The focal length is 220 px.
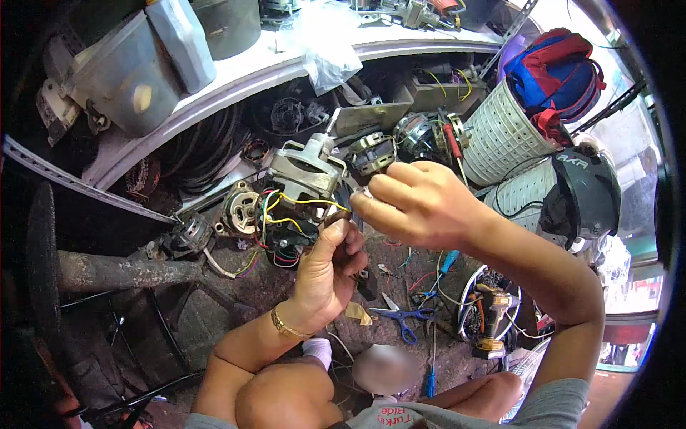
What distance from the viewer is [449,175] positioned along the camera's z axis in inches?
6.80

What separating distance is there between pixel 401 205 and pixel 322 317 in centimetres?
14.7

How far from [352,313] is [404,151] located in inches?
20.24

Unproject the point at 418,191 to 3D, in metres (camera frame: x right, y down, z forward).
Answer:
(0.066, -0.019, 0.166)

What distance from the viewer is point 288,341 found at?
0.243 m

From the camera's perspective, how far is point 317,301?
21.5cm

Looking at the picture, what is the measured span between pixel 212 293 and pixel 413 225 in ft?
2.160

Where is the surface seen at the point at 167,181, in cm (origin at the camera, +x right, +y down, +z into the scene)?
(-43.9, -8.8, 45.3)

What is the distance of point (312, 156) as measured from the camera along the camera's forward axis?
221 millimetres

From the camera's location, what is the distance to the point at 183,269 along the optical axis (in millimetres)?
456

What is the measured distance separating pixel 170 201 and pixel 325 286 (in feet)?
1.893

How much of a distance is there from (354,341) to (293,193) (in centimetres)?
54.5

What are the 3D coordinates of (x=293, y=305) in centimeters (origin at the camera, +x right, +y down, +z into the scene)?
(-4.5, 9.8, 22.4)

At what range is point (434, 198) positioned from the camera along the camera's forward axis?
0.159 m

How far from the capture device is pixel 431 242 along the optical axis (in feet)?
0.561

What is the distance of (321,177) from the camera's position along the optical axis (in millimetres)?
226

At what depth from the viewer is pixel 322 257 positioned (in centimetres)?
21.4
